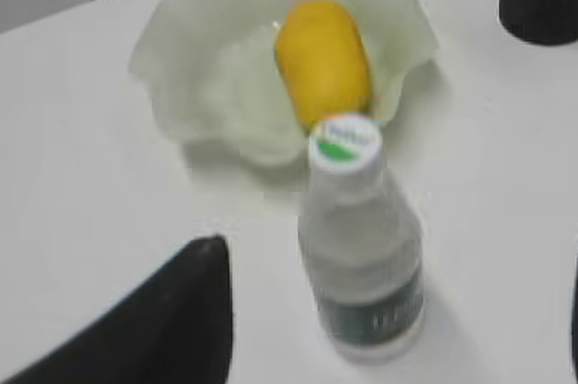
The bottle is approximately 0.056 m in width.
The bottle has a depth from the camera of 0.321 m.
